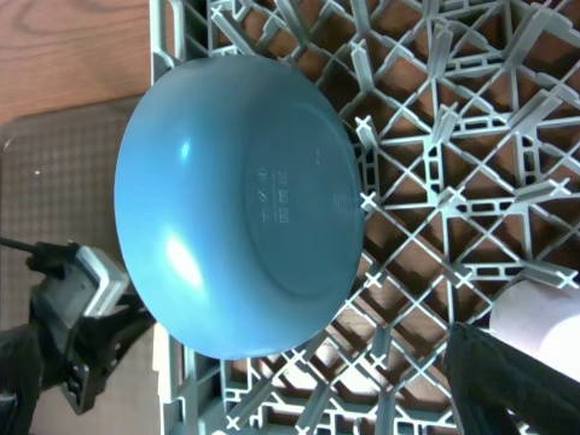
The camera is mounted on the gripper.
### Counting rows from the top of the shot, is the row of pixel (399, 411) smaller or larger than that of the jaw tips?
larger

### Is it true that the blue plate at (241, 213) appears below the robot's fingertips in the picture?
no

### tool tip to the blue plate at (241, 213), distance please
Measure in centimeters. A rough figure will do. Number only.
10

